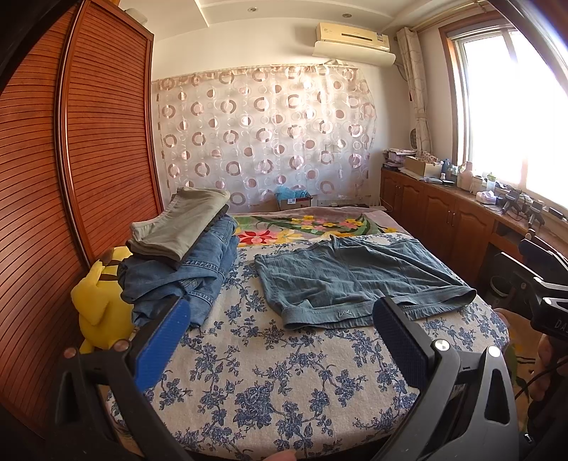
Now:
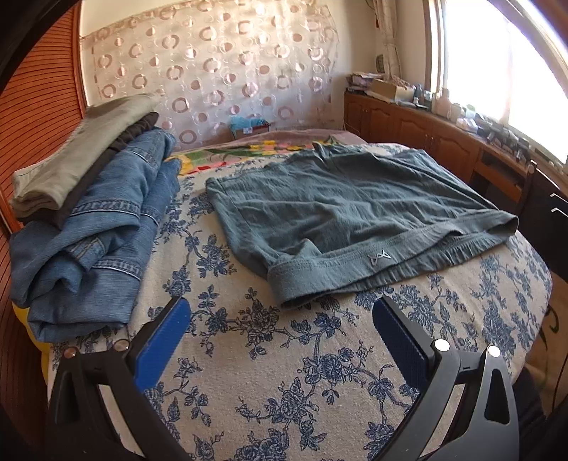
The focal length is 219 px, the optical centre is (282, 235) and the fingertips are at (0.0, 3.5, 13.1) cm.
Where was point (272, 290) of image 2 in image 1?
[282, 321]
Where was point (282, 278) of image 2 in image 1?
[287, 314]
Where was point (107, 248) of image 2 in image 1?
[197, 285]
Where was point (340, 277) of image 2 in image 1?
[318, 319]
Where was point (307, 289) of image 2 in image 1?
[297, 321]
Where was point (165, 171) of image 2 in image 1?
[230, 245]
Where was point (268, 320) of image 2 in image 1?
[278, 334]
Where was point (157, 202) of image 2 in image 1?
[225, 265]
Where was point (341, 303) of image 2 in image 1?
[316, 332]
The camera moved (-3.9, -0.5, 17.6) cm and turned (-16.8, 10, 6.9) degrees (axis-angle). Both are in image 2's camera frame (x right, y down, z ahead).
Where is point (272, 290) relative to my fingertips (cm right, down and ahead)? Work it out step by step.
In image 1: (282, 321)
Lens distortion: too large to triangulate
Depth ≈ 15.0 cm
Right of the camera = (x − centre x) × depth / focal length = (272 − 282) × 15.0 / 219 = -0.7 cm
Down from the camera = (y − centre y) × depth / focal length = (290 − 235) × 15.0 / 219 = 3.8 cm
From the fingertips = (right, down, depth) − fingertips = (-0.7, 3.8, 15.0) − (0.0, 3.5, 13.1) = (-0.7, 0.3, 1.9) cm
Would closing now pinch that exact spot? no
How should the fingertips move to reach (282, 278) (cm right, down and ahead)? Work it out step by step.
In image 1: (287, 314)
Lens distortion: too large to triangulate
Depth ≈ 14.9 cm
Right of the camera = (x − centre x) × depth / focal length = (282 − 282) × 14.9 / 219 = 0.0 cm
Down from the camera = (y − centre y) × depth / focal length = (278 − 235) × 14.9 / 219 = 2.9 cm
From the fingertips = (right, down, depth) − fingertips = (0.0, 2.9, 14.9) − (0.0, 3.5, 13.1) = (0.0, -0.6, 1.8) cm
Would closing now pinch that exact spot? no
